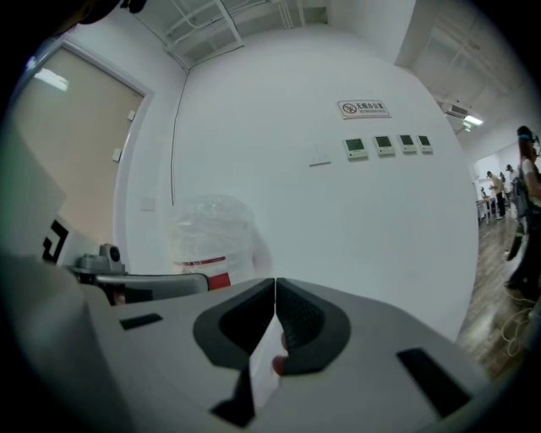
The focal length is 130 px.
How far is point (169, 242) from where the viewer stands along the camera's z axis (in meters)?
0.275

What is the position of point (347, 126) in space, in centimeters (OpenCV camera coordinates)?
(30.5, -36.8, 42.2)

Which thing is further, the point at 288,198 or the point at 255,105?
the point at 255,105

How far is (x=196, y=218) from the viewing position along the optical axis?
26.9cm

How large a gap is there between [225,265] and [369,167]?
583mm

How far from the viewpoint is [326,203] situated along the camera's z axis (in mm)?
436

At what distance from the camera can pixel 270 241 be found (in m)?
0.478

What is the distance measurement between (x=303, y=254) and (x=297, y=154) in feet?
1.263

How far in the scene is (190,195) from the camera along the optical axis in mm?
592

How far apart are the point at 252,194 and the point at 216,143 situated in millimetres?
355

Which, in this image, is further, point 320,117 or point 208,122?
point 208,122

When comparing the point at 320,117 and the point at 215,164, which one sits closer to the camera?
the point at 320,117

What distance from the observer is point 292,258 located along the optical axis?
0.455 m

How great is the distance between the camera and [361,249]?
39.6cm

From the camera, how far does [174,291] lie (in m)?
0.081

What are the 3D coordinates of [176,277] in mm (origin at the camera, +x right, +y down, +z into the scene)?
(-83, 53, 87)

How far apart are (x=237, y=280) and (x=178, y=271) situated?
0.510 ft
